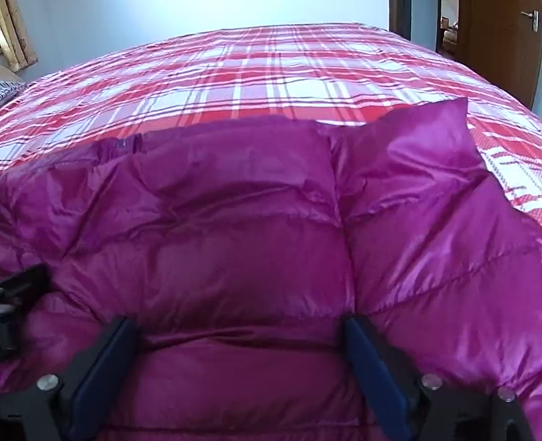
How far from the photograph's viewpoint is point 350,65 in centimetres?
41.2

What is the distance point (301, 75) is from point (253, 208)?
0.999 feet

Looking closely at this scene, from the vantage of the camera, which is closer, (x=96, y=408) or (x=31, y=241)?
(x=96, y=408)

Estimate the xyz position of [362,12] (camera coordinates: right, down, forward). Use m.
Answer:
(0.667, -1.416, 1.599)

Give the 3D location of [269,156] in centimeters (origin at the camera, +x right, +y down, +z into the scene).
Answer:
(-0.1, -3.0, 13.8)

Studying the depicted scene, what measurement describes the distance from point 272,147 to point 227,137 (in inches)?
0.90

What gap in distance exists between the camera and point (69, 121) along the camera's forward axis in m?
0.353

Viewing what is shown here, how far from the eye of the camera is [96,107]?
0.375 meters

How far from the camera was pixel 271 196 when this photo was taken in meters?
0.134

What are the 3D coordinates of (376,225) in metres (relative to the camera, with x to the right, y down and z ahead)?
(0.048, 0.002, 0.130)

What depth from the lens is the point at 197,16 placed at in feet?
5.098

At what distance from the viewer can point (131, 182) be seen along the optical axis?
0.446 feet

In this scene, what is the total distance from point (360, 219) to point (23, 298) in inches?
6.50

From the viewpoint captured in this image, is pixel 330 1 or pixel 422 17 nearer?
pixel 330 1

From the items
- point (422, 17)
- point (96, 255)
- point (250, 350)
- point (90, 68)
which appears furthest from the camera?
point (422, 17)

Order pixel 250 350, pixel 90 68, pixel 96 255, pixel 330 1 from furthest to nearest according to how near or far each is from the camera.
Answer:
pixel 330 1, pixel 90 68, pixel 96 255, pixel 250 350

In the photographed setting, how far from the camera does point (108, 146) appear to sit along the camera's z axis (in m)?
0.157

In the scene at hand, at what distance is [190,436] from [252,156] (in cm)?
11.8

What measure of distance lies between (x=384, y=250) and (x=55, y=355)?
0.477 ft

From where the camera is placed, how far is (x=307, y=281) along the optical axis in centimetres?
11.3

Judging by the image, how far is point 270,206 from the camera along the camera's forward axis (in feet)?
0.432

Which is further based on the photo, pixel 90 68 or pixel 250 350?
pixel 90 68

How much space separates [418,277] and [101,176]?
0.527ft
